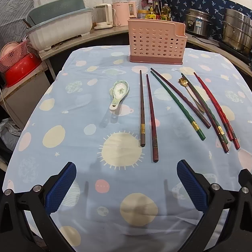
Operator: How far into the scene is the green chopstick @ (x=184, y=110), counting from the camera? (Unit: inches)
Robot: 8.8in or so.
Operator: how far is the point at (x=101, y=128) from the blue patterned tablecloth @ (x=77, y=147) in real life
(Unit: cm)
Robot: Approximately 5.5cm.
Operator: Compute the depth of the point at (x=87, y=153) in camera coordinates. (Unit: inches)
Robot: I'd estimate 7.4in.
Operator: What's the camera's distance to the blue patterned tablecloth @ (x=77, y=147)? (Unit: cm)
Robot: Somewhere near 19.5cm.
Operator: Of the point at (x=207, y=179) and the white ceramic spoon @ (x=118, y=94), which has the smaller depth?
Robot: The point at (x=207, y=179), I think.
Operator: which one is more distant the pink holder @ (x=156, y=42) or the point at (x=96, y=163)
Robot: That's the pink holder @ (x=156, y=42).
